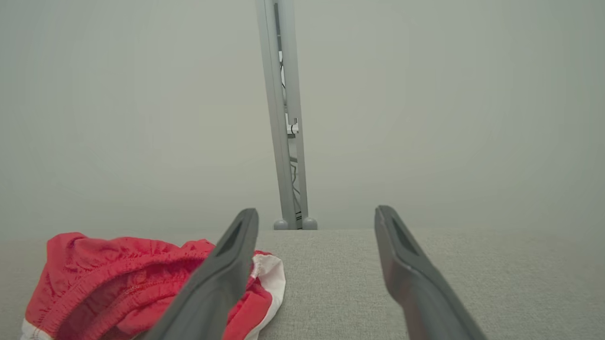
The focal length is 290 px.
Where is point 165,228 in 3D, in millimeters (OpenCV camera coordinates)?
(-358, 153, 772)

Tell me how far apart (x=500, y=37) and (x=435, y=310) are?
691 mm

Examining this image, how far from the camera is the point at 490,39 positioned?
567mm

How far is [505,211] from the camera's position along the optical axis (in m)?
0.668

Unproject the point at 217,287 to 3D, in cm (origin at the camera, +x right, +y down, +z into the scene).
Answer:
(-2.3, 3.1, 7.8)

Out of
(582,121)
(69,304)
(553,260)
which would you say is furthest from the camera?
(582,121)

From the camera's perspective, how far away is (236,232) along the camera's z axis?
97 millimetres

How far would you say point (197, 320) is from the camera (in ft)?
0.223

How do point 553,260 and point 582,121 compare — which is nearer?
point 553,260

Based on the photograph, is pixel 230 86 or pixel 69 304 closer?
pixel 69 304

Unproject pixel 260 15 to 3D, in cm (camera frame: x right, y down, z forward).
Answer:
(-8.9, -33.2, 61.4)

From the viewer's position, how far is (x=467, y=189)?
0.665m

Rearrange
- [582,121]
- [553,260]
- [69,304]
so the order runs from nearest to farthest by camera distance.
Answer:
[69,304] < [553,260] < [582,121]

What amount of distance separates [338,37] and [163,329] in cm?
64.2

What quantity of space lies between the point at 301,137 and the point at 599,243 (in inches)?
30.48

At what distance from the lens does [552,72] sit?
565mm

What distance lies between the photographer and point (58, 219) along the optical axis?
2.566 feet

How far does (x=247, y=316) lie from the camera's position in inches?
9.50

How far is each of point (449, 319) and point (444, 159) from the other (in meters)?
0.660

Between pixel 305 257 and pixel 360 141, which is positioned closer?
pixel 305 257

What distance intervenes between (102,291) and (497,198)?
2.461ft

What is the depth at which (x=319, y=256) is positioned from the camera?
372 mm

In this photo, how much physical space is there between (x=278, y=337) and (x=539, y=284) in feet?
0.857
